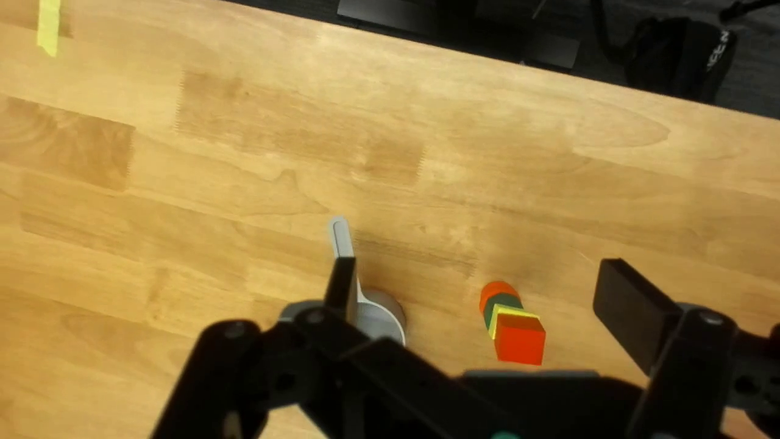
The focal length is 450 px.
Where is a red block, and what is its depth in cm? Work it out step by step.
Pixel: (518, 342)
Edges: (495, 336), (544, 342)
Size in the image = sqrt((544 - 495)^2 + (342 - 336)^2) = 49 px
Physical size: about 3.6 cm
Distance = focal length * physical size / size in the image = 450 * 3.6 / 49 = 33.1 cm
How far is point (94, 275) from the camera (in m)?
0.537
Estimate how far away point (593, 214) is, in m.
0.453
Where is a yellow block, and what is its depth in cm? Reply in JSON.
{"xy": [499, 310], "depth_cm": 37.2}
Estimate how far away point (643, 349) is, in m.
0.131
